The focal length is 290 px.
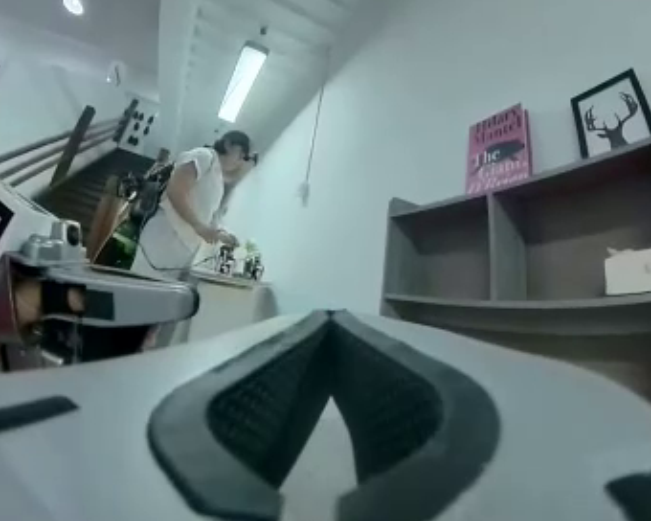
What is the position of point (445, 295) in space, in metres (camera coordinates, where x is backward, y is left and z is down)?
(-0.735, -0.304, 0.101)

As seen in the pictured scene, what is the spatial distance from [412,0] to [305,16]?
3.486 ft

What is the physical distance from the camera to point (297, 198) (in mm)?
1884

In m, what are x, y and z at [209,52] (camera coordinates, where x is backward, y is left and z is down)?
(-2.130, 1.137, -1.882)

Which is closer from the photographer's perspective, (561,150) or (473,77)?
(561,150)

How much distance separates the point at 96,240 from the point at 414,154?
7.557ft

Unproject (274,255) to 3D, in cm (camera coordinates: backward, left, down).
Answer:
(-207.6, 36.0, -2.7)

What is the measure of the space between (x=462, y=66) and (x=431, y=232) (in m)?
0.56

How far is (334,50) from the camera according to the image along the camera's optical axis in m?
1.80

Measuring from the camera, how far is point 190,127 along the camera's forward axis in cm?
362.3

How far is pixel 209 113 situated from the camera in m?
3.19

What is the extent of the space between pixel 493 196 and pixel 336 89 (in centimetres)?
155.4

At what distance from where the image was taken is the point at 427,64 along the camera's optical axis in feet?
2.91

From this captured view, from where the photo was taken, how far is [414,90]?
950 millimetres

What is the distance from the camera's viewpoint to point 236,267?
5.112 feet

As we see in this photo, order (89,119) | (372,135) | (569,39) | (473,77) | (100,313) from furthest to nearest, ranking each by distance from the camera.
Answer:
(89,119) > (372,135) > (473,77) > (569,39) > (100,313)

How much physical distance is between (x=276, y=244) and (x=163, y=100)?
2.35 meters

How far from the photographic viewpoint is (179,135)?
384.7cm

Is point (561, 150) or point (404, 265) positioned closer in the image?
point (561, 150)

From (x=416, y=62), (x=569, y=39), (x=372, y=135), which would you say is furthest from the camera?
(x=372, y=135)

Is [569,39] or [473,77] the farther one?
[473,77]

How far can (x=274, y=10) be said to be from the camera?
1.61 meters

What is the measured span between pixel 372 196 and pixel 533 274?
705 millimetres
